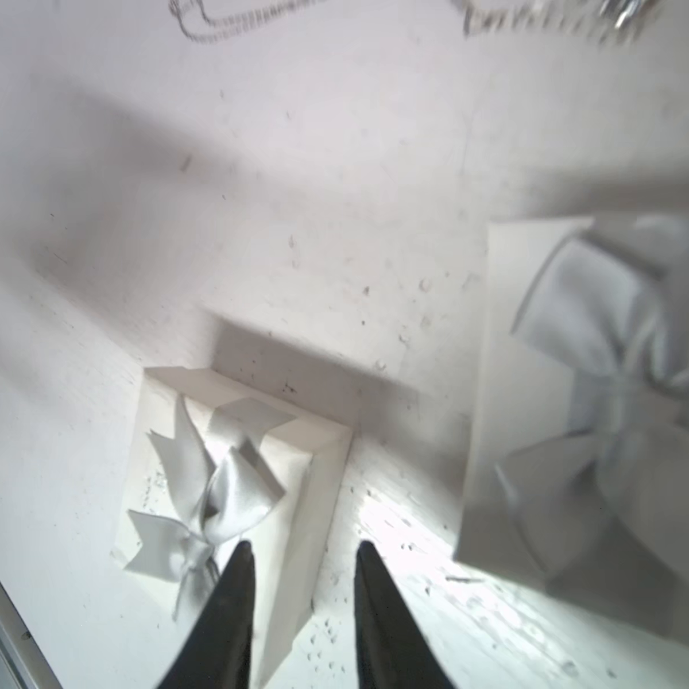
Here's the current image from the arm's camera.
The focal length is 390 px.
offset from gripper axis to the white box at [304, 448]:
left: 0 cm, up: 1 cm
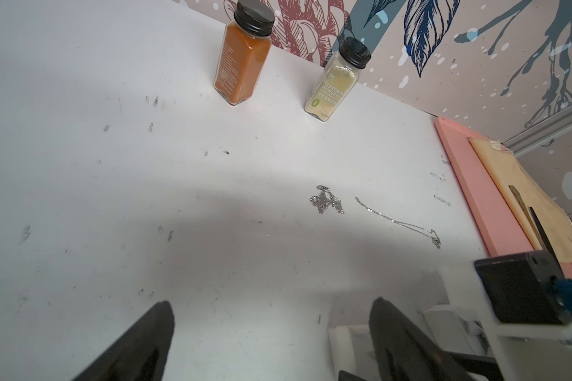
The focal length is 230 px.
offset from gripper axis to the lid at [253, 14]:
left: 2 cm, up: 13 cm
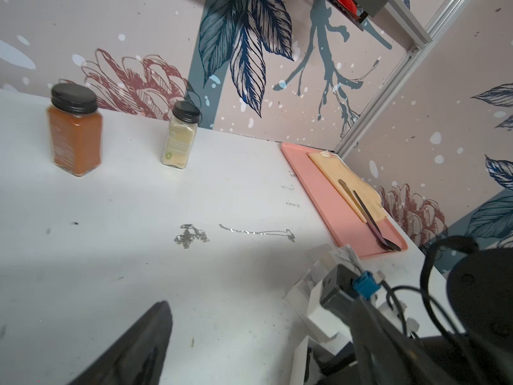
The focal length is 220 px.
offset from gripper axis to the lid at [74, 99]:
left: 21 cm, up: 6 cm
